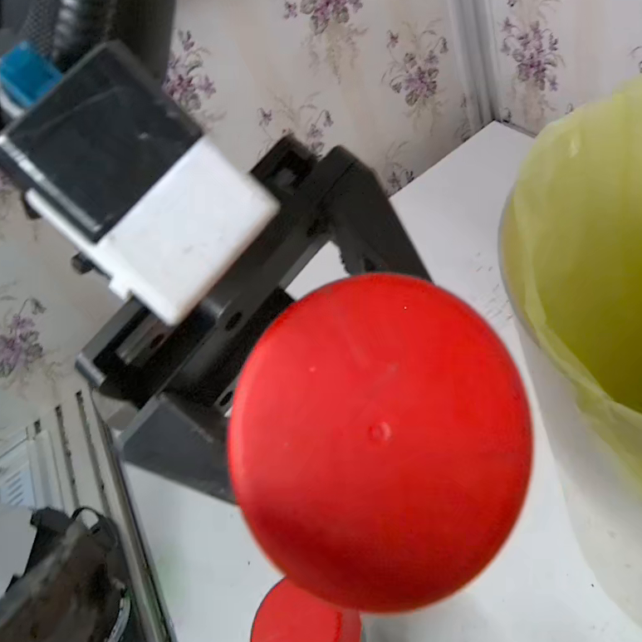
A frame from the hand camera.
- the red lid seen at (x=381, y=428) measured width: 6.3 cm
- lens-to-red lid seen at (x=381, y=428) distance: 11.6 cm
